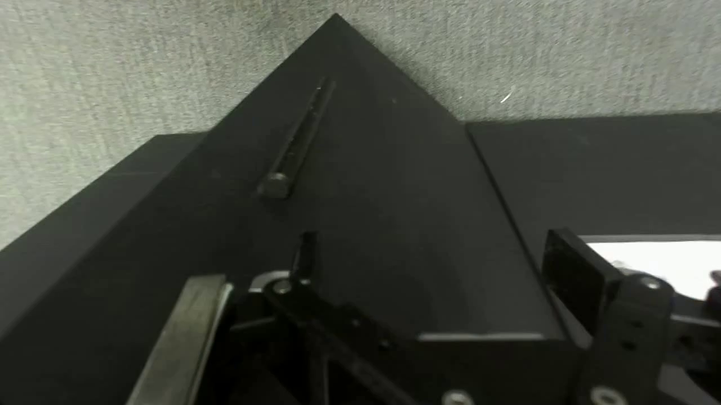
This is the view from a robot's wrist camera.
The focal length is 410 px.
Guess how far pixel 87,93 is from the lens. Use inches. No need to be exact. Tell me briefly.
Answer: In camera coordinates, pixel 87,93 has a depth of 37 in.
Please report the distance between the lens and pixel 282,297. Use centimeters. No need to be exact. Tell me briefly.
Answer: Pixel 282,297 lies at roughly 11 cm from the camera.
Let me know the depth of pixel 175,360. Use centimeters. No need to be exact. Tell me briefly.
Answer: Pixel 175,360 has a depth from the camera of 9 cm.
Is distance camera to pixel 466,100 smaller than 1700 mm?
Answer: yes
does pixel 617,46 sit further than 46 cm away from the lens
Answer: yes
